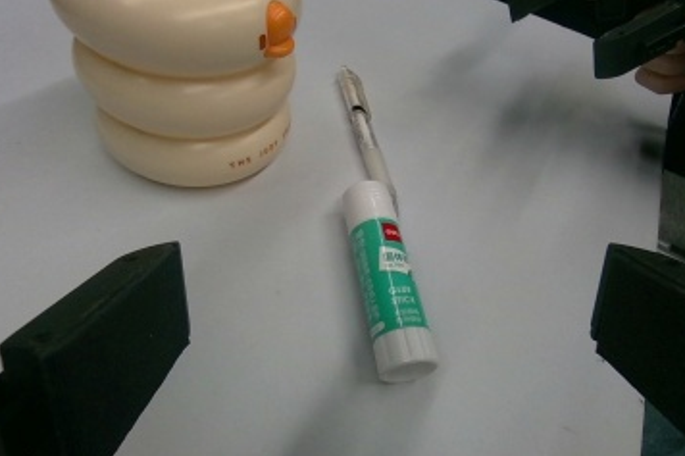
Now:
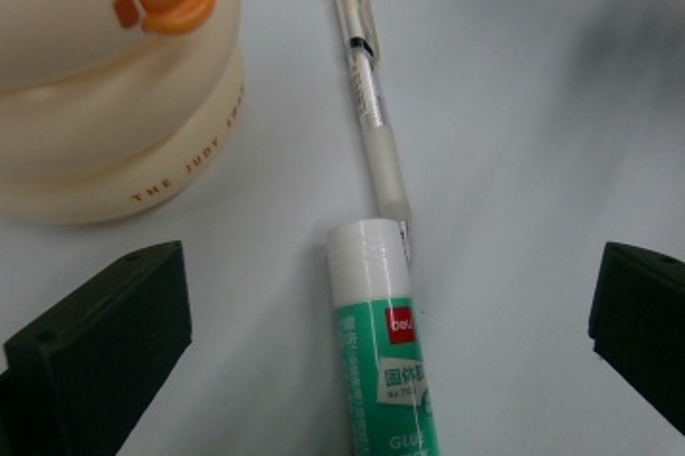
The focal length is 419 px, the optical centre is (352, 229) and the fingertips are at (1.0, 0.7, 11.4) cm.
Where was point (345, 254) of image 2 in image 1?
[352, 200]
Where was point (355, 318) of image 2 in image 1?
[362, 229]
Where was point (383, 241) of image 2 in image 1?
[377, 190]
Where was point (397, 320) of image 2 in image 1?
[389, 229]
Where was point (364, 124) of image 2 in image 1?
[363, 149]
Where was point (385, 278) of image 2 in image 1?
[379, 205]
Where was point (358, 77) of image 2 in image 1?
[358, 125]
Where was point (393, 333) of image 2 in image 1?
[387, 235]
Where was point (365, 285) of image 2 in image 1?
[367, 211]
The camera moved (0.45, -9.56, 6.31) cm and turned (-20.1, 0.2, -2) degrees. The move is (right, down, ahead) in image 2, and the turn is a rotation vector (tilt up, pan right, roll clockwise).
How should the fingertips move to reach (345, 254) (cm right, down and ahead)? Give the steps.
Match in image 1: (352, 200)
Lens distortion: small
Corrected for the turn = (352, 200) rotated by (20.1, -0.2, 2) degrees = (354, 42)
Disparity in y = 42 - 254 = -212 px
Pixels from centre = 42 - 229 = -187 px
Depth = (focal length * move down - pixels from centre * move ahead) / disparity = (419 * (-9.56) - (-187) * 6.31) / (-212) = (-4005.64 - (-1179.97)) / (-212) = -2825.67 / (-212) = 13.3 cm
Right of the camera = (x - centre x) * depth / focal length = (345 - 352) * 13.3 / 419 = -0.2 cm
Down from the camera = (y - centre y) * depth / focal length = (254 - 229) * 13.3 / 419 = 0.8 cm
Offset = (right, down, depth) - fingertips = (-0.2, 0.8, 13.3) - (1.0, 0.7, 11.4) = (-1.2, 0.1, 1.9) cm
If I closed now, would that point be between the fingertips? no
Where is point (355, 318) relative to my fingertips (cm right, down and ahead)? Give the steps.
Match in image 1: (362, 229)
Lens distortion: small
Corrected for the turn = (362, 229) rotated by (20.1, -0.2, 2) degrees = (364, 76)
Disparity in y = 76 - 318 = -242 px
Pixels from centre = 76 - 229 = -153 px
Depth = (focal length * move down - pixels from centre * move ahead) / disparity = (419 * (-9.56) - (-153) * 6.31) / (-242) = (-4005.64 - (-965.43)) / (-242) = -3040.21 / (-242) = 12.6 cm
Right of the camera = (x - centre x) * depth / focal length = (355 - 352) * 12.6 / 419 = 0.1 cm
Down from the camera = (y - centre y) * depth / focal length = (318 - 229) * 12.6 / 419 = 2.7 cm
Offset = (right, down, depth) - fingertips = (0.1, 2.7, 12.6) - (1.0, 0.7, 11.4) = (-0.9, 2.0, 1.2) cm
If I closed now, would that point be between the fingertips? no
